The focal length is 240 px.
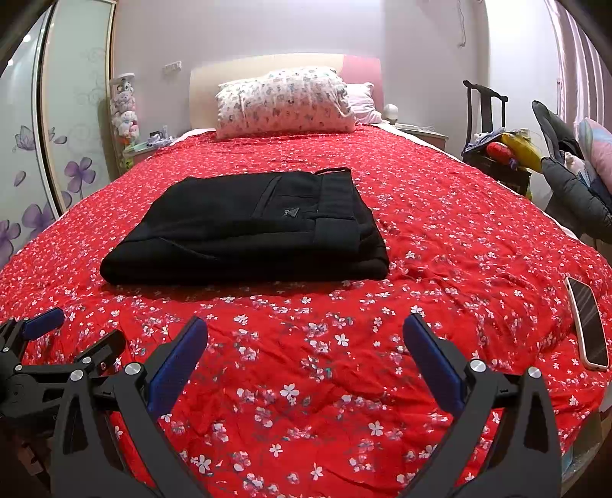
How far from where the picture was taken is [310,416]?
0.111m

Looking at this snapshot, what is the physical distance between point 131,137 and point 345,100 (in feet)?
5.717

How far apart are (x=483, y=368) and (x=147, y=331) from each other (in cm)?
20.1

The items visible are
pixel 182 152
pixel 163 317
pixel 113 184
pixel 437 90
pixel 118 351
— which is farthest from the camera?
pixel 437 90

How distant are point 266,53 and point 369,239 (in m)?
1.879

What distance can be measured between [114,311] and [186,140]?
1305 mm

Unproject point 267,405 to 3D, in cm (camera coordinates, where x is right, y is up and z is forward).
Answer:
(-2.3, -9.0, 11.4)

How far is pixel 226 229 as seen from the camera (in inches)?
8.58

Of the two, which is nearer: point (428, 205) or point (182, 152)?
point (428, 205)

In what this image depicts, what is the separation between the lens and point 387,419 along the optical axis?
107mm

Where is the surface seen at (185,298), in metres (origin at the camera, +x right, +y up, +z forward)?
(-0.109, -0.045, 0.191)

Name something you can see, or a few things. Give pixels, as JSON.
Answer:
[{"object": "smartphone", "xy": [587, 322]}]

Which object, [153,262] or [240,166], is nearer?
[153,262]

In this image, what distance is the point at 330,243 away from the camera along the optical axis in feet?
0.664

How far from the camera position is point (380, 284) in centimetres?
20.4

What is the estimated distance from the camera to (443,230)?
297 millimetres

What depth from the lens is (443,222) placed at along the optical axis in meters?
0.319

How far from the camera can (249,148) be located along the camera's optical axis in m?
0.805
